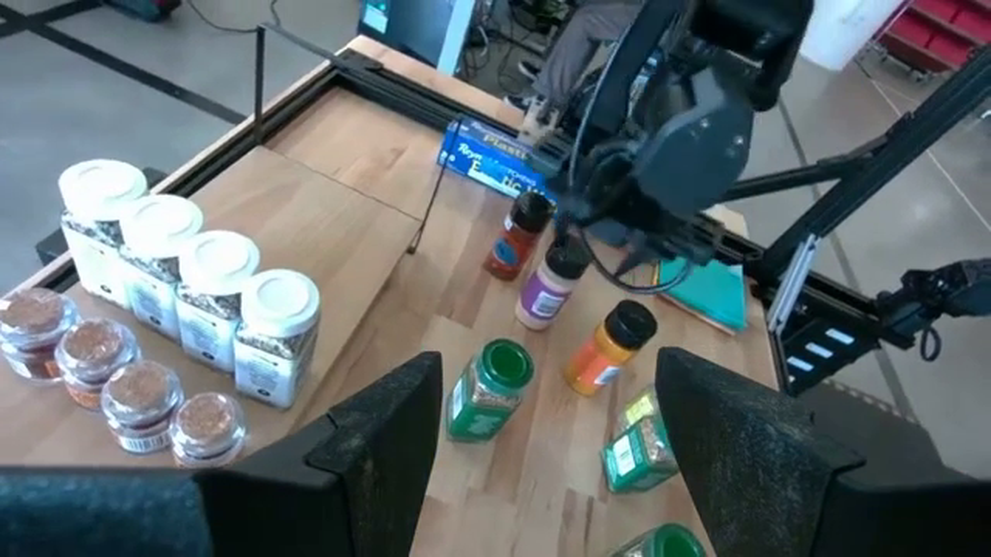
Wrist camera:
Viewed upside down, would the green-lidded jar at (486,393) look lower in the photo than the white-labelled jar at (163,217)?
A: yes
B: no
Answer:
B: no
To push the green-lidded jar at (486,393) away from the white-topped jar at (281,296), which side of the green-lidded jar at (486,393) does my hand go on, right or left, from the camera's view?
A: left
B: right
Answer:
A: left
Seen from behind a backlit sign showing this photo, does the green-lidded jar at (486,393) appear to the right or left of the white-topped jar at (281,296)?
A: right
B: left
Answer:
B: left
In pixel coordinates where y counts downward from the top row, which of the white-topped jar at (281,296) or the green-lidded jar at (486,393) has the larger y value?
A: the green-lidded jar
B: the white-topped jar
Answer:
A: the green-lidded jar
